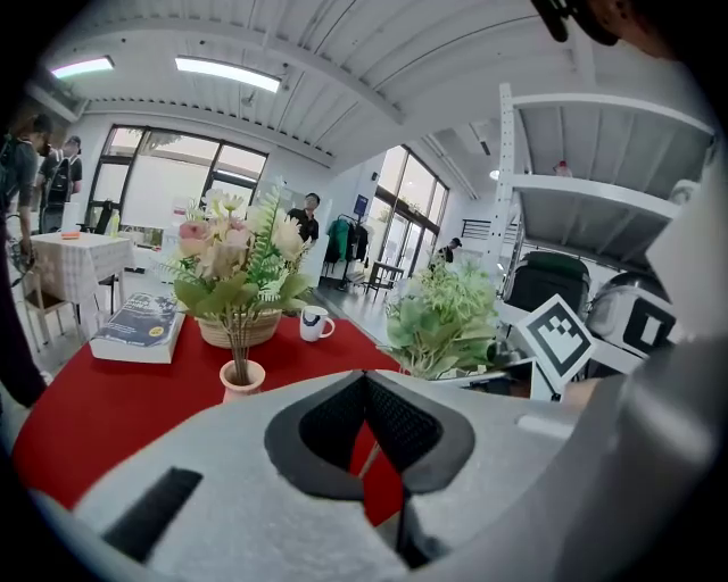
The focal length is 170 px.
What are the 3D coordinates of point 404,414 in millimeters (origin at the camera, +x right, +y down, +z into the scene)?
(19, 59, 69)

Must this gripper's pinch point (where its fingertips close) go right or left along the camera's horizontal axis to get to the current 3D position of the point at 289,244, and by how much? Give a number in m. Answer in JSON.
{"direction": "left", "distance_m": 0.082}

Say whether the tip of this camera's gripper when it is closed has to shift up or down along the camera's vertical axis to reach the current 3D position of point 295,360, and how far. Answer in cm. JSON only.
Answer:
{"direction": "down", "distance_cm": 12.1}

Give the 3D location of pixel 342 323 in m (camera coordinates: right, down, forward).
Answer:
(-0.088, 0.144, 0.683)

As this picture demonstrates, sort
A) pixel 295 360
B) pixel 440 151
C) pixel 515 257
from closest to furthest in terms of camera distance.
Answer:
pixel 295 360 < pixel 515 257 < pixel 440 151

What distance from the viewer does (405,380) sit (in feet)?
0.304

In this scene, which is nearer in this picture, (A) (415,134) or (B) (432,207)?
(A) (415,134)

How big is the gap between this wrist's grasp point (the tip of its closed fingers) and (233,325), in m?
0.149

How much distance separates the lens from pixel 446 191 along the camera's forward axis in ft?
17.977

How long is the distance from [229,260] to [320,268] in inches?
122.39

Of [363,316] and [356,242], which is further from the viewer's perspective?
[356,242]

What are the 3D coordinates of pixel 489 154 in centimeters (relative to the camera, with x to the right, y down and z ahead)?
(335.3, -360.7, 328.6)

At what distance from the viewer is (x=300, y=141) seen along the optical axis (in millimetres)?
2527

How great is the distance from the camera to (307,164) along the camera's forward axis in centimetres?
280.8

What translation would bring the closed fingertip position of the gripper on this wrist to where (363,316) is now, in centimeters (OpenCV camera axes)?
(-2.8, 40.2, 258.8)

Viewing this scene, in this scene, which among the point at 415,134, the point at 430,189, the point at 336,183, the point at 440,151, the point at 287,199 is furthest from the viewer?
the point at 430,189

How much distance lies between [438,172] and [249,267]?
664.9 cm

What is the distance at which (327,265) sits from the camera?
11.429 ft

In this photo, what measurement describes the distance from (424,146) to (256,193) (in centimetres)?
445.6

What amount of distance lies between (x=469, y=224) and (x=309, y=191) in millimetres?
5511

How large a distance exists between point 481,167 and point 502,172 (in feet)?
18.686

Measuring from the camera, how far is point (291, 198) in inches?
100.73

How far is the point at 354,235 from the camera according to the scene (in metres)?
3.510

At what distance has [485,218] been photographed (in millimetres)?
5000

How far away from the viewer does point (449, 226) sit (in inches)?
225.01

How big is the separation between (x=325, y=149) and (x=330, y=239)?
1.820 m

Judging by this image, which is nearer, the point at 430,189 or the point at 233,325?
the point at 233,325
